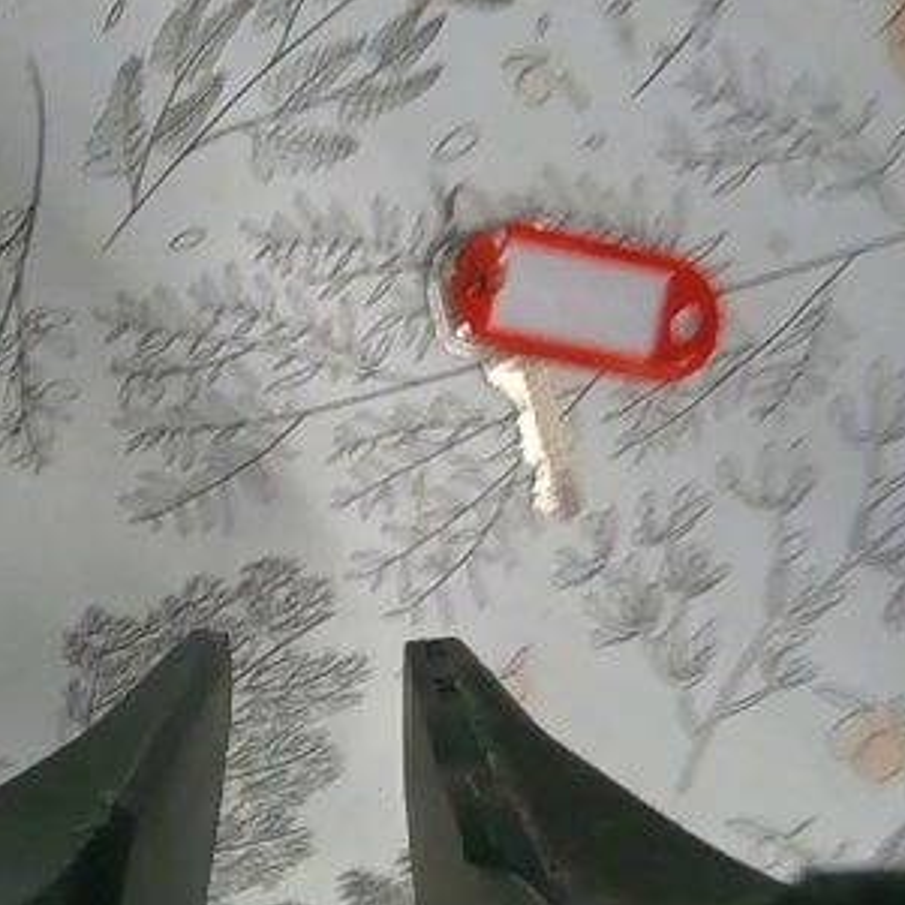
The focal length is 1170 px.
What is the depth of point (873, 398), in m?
0.213
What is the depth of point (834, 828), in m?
0.227
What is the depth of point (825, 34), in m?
0.200
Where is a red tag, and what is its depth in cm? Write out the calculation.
Pixel: (533, 290)
Opposite edges: (451, 275), (716, 331)
Span in pixels = √((716 − 451)² + (331 − 275)²) = 271 px
Real span ≈ 4.8 cm
Distance from the camera = focal length × real span / span in pixels = 1170 × 4.8 / 271 = 20.7 cm
